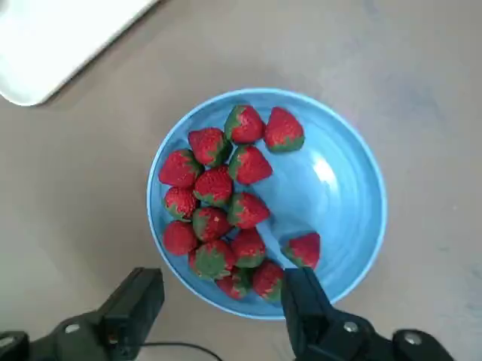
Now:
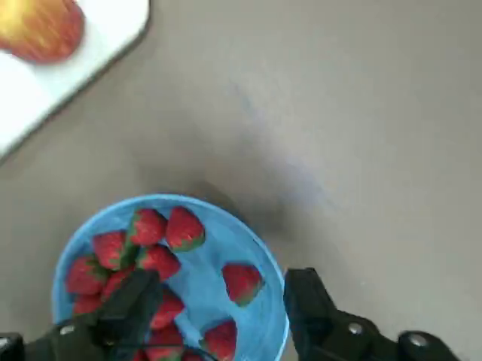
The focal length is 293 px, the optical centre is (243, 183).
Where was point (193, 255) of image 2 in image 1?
[287, 160]
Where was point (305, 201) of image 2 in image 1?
[415, 115]
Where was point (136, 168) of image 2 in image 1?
[236, 67]
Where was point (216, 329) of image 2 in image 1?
[301, 238]
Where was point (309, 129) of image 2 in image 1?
[435, 30]
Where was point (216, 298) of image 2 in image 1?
[303, 210]
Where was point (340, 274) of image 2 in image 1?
[440, 199]
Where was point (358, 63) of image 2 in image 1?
out of view
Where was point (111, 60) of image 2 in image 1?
out of view
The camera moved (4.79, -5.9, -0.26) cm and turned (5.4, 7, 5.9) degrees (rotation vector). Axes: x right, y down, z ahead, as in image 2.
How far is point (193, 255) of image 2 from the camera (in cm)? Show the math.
Same point in image 1: (287, 160)
Lens distortion: small
Without the rotation = (287, 160) rotated by (-5.4, -7, -5.9) degrees = (250, 185)
Shift in y = 185 − 255 = -70 px
Pixels from centre = 185 − 183 = 2 px
Depth = (focal length × move down − pixels from centre × move ahead) / shift = (293 × (-5.9) − 2 × (-0.26)) / (-70) = (-1728.7 − (-0.52)) / (-70) = -1728.18 / (-70) = 24.7 cm
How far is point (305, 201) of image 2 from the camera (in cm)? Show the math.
Same point in image 1: (415, 115)
Lens distortion: small
Without the rotation = (415, 115) rotated by (-5.4, -7, -5.9) degrees = (361, 133)
Shift in y = 133 − 201 = -68 px
Pixels from centre = 133 − 183 = -50 px
Depth = (focal length × move down − pixels from centre × move ahead) / shift = (293 × (-5.9) − (-50) × (-0.26)) / (-68) = (-1728.7 − 13) / (-68) = -1741.7 / (-68) = 25.6 cm
